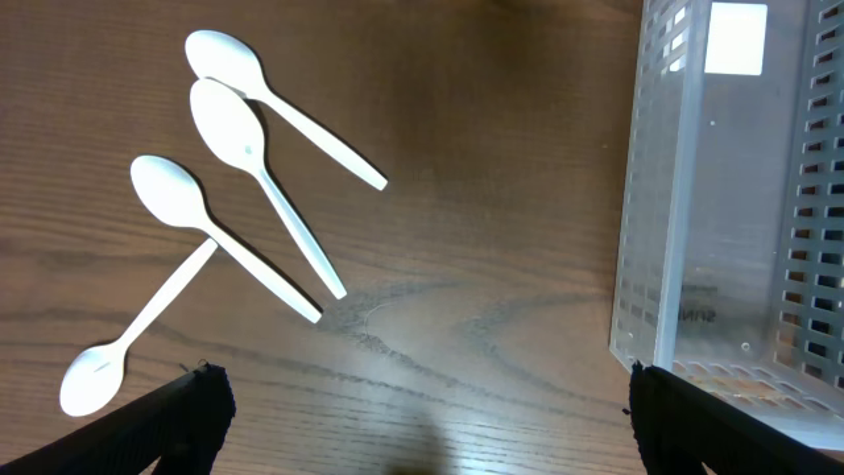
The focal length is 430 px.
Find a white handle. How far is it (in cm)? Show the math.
Position in the image: (306, 242)
Edge pixels: (259, 172), (342, 296)
Size in the image = √((342 - 259)² + (296 - 172)²) = 149 px
True size ≈ 10.1 cm
Distance = focal length × true size / size in the image = 430 × 10.1 / 149 = 29.1 cm
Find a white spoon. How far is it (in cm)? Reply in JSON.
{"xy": [224, 118], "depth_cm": 28.2}
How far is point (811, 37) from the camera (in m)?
0.269
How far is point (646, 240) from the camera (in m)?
0.239
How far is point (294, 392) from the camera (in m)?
0.297
